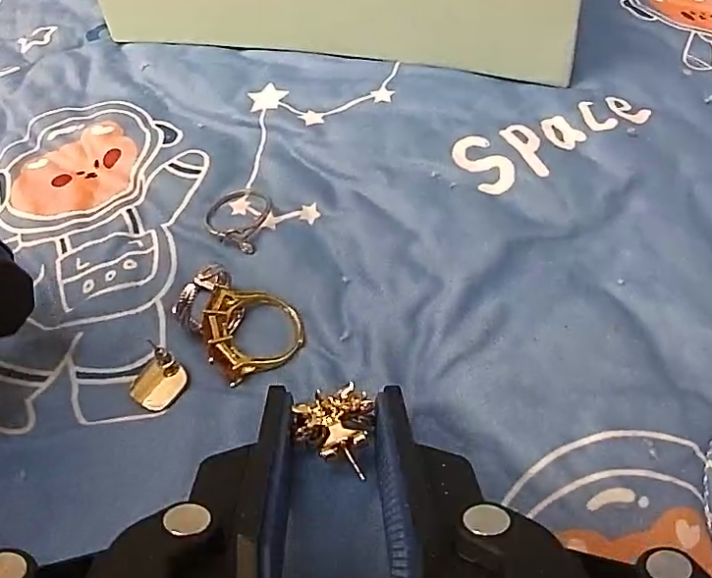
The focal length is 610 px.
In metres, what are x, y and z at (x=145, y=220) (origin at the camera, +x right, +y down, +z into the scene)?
(-0.062, -0.020, 0.170)

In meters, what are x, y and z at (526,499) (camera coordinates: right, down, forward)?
(0.036, 0.044, 0.117)

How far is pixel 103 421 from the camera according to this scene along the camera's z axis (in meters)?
0.13

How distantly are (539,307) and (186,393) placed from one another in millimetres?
87

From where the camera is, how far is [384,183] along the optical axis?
6.74 inches

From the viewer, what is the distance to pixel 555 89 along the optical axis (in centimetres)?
19.3

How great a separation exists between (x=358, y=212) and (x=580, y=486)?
9.2 centimetres

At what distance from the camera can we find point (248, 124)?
0.19m

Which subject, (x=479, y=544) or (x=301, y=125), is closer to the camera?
(x=479, y=544)

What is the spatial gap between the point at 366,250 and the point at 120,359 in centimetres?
6.9

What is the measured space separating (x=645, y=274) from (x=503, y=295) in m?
0.04

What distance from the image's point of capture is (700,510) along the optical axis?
11.2cm

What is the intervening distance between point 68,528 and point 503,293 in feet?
0.38

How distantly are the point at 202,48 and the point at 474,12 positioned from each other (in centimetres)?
11.1

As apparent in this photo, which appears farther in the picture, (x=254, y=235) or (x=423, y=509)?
(x=254, y=235)

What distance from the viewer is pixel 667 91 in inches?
7.42

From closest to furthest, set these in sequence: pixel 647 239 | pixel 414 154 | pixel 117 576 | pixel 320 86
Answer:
pixel 117 576, pixel 647 239, pixel 414 154, pixel 320 86

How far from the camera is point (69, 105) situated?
0.686ft

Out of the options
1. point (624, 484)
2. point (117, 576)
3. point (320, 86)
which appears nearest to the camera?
point (117, 576)

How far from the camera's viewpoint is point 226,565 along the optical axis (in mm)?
75

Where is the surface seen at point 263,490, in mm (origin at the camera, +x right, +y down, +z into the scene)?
(-14, 32, 90)

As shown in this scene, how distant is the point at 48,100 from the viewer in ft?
0.70

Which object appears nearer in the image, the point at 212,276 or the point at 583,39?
the point at 212,276
